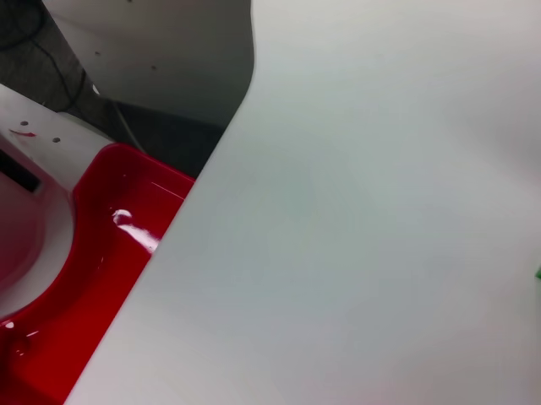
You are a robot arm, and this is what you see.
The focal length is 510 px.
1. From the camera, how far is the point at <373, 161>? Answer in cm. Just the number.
22.3
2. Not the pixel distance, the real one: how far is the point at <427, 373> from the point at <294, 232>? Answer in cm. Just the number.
7.5
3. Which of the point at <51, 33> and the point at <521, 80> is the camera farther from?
point at <51, 33>
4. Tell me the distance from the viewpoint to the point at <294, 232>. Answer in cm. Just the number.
21.4
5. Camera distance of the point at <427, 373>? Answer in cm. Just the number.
19.8
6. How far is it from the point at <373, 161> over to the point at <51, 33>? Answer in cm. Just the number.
108.8
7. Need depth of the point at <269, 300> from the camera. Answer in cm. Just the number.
20.6
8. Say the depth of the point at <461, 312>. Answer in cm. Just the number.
20.4
